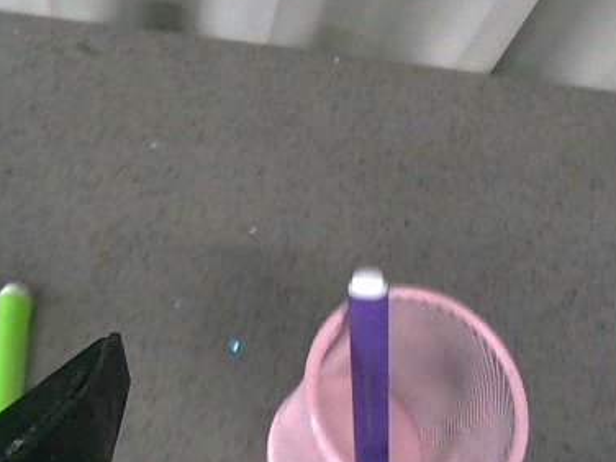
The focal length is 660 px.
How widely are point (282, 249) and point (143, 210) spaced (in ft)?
0.271

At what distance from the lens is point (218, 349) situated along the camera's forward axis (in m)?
0.339

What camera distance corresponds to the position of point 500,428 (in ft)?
0.849

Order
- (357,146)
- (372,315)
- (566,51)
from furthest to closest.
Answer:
(566,51) > (357,146) > (372,315)

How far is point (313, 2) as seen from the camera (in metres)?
0.458

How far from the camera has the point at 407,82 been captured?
49.8 centimetres

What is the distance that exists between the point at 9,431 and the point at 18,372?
24.8cm

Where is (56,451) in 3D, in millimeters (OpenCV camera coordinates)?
(-30, 26, 79)

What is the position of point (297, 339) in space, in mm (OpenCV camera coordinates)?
(-6, 59, 353)

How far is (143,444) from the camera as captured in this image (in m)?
0.305

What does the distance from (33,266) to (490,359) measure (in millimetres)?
231

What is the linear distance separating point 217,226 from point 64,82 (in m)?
0.139

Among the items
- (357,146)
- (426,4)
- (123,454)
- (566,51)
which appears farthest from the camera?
(566,51)

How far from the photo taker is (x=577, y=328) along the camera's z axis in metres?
0.406

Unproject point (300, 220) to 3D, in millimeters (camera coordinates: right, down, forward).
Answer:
(-4, -6, 398)

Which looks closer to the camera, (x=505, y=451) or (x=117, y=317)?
(x=505, y=451)

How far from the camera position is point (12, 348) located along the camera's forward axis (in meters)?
0.303

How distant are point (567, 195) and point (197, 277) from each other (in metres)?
0.279

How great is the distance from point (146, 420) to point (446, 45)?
35.0cm

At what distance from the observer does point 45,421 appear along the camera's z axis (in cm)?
7.8

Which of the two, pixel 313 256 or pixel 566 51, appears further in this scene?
pixel 566 51

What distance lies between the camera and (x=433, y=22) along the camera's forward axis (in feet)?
1.607
